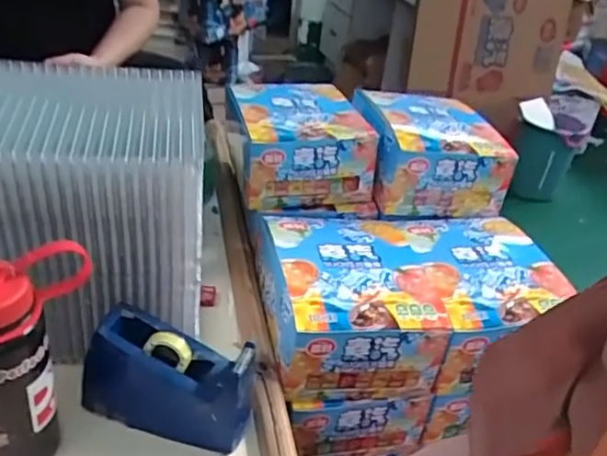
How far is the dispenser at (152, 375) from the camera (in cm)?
51.1
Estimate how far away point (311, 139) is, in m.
0.743
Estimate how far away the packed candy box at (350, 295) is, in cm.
65.9
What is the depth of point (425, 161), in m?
0.761
